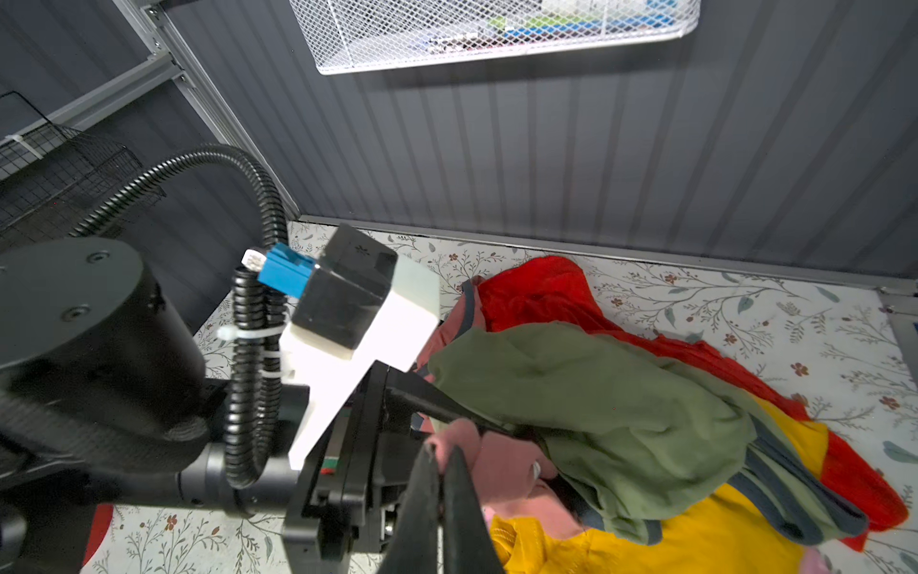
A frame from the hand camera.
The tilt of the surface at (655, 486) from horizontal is 27 deg.
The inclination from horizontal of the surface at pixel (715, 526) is 4 deg.
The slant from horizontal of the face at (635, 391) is 13 deg.
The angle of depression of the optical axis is 51 deg.
